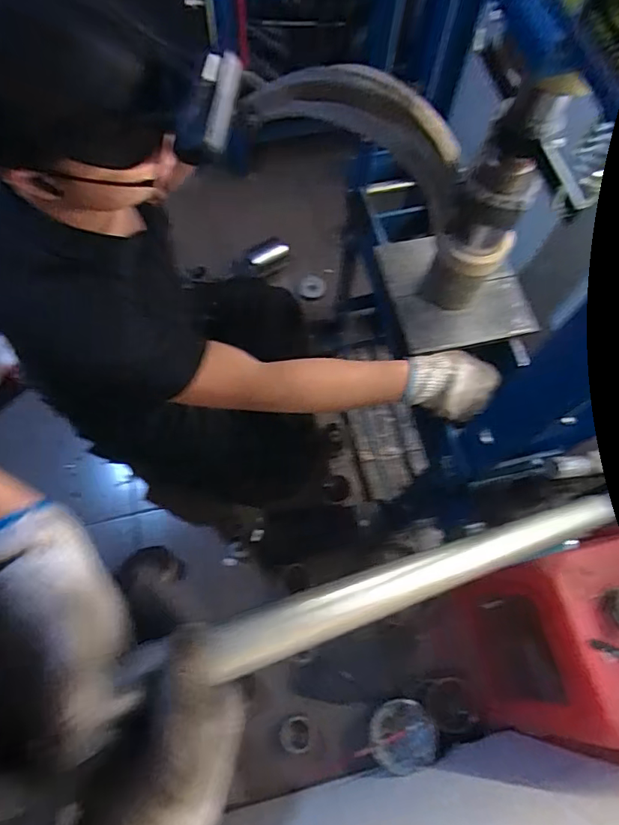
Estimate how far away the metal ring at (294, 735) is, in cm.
106.0
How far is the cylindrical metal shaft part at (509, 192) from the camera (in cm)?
61.0
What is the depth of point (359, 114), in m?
0.629
